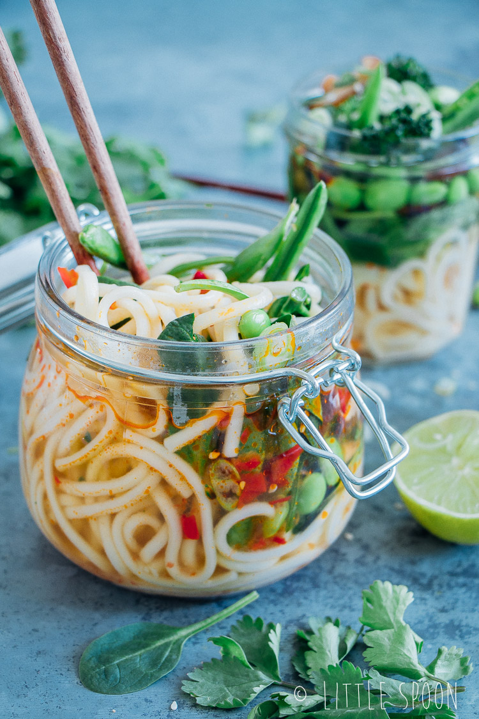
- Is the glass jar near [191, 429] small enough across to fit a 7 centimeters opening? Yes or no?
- No
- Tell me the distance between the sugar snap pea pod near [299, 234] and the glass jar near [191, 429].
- ~8.6 centimeters
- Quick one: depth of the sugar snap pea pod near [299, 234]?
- It's roughly 38.9 centimeters from the lens.
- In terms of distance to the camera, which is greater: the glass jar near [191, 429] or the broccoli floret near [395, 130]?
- The broccoli floret is the more distant one.
